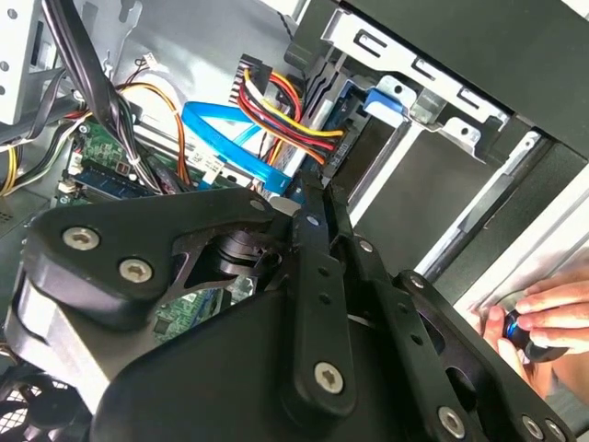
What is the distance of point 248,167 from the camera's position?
6.00 inches

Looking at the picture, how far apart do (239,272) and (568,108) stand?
138mm

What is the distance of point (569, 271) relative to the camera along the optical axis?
39.2 centimetres

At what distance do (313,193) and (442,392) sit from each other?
0.084 metres

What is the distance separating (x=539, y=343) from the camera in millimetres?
365

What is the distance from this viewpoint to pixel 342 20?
12.8 cm

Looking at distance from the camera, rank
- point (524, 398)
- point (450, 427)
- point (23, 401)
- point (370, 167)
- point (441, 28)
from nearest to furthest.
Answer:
point (450, 427) < point (524, 398) < point (441, 28) < point (370, 167) < point (23, 401)

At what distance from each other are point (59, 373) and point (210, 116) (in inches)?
5.53

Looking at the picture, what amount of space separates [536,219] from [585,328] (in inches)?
10.45

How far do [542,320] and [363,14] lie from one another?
0.367 meters

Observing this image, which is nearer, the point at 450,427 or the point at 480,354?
the point at 450,427

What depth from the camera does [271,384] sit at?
0.064m

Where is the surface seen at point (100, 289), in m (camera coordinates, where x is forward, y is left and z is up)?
(0.063, 0.033, -0.012)

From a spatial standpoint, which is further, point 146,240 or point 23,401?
point 23,401

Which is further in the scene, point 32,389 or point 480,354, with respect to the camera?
point 32,389

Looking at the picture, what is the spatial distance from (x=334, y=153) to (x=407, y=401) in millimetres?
112

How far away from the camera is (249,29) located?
0.278m

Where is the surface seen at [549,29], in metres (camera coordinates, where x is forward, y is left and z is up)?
(0.127, -0.090, 0.067)

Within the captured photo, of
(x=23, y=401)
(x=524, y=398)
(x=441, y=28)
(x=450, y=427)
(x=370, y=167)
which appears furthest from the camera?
(x=23, y=401)

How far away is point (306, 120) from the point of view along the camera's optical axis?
197mm

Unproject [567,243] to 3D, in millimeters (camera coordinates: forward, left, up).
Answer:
(375, -285, -25)

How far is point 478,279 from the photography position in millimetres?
175

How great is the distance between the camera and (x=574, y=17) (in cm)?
12.5
